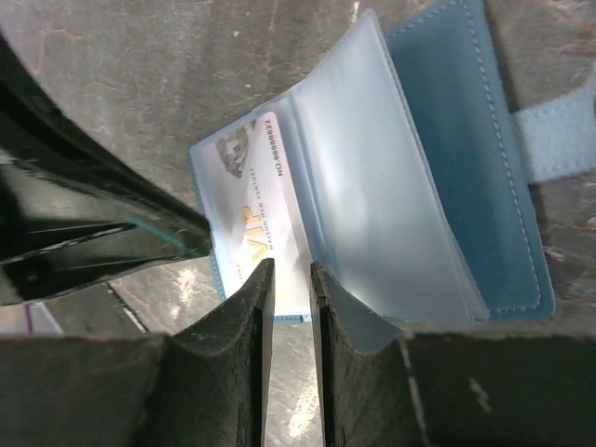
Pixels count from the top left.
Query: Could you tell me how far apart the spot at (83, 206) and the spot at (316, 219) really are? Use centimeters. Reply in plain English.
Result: From the spot at (83, 206) to the spot at (316, 219) it is 9.4 cm.
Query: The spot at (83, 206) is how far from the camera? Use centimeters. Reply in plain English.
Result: Relative to the camera, the spot at (83, 206) sits at a depth of 14.6 cm.
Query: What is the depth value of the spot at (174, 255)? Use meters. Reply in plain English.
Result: The spot at (174, 255) lies at roughly 0.169 m from the camera.
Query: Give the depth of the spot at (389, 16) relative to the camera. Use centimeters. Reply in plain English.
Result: The z-distance from the camera to the spot at (389, 16) is 12.9 cm.
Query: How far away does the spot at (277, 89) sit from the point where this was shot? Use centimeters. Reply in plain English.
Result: The spot at (277, 89) has a depth from the camera of 16.6 cm.
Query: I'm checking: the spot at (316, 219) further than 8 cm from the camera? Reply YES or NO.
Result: YES
